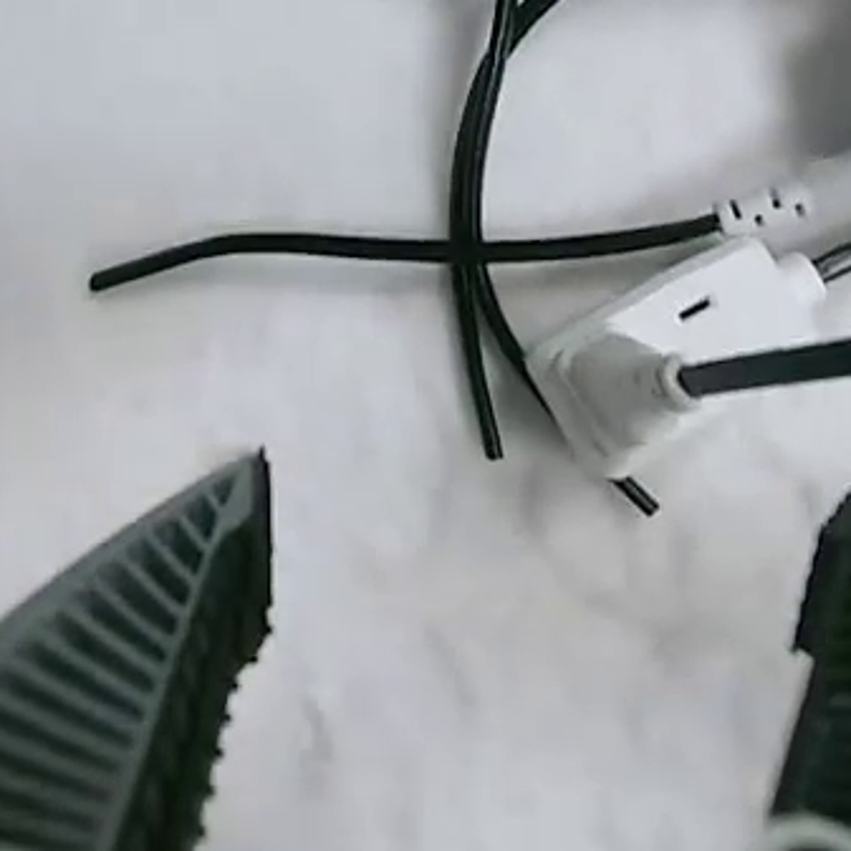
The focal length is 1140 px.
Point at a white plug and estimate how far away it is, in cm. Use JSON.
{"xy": [738, 299], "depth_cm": 21.3}
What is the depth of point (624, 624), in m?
0.24
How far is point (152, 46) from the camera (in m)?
0.23
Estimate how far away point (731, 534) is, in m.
0.23
